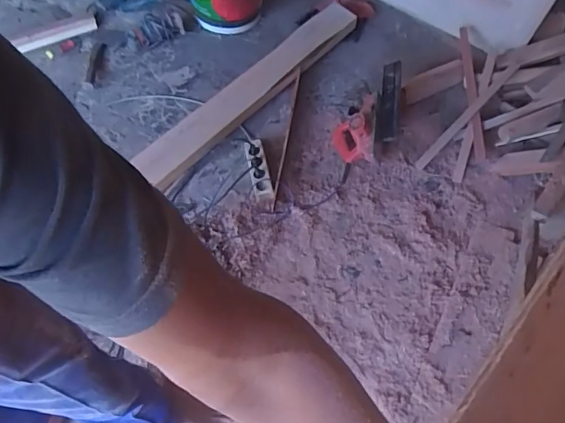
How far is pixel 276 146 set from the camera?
151.0 centimetres

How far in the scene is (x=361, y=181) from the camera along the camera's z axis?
1.501m

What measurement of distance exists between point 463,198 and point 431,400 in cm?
64.9

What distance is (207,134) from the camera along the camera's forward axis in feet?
5.056

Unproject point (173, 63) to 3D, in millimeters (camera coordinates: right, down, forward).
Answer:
(-385, -523, 1681)

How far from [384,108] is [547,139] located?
1.707ft

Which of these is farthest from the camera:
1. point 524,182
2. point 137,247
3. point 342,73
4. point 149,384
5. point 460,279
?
point 342,73

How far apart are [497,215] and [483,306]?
12.85 inches

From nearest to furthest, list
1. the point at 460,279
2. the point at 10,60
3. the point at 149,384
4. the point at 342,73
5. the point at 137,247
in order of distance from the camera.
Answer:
the point at 10,60 → the point at 137,247 → the point at 149,384 → the point at 460,279 → the point at 342,73

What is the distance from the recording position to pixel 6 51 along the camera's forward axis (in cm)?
19.8

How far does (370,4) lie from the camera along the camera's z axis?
1890 mm

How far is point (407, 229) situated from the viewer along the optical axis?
56.70 inches

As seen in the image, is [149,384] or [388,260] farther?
[388,260]

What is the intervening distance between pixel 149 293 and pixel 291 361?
113 mm

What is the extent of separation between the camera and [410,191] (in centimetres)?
150.1

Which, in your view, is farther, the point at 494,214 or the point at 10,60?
the point at 494,214

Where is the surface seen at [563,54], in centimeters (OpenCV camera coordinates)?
(99.3, -55.7, 168.8)

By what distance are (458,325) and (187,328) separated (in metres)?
1.152

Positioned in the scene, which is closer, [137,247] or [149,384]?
[137,247]

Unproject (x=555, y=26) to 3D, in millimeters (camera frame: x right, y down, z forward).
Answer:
(977, -662, 1706)

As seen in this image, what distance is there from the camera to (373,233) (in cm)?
143.2

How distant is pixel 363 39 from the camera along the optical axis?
1.753 m

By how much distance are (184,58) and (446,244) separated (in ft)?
3.564
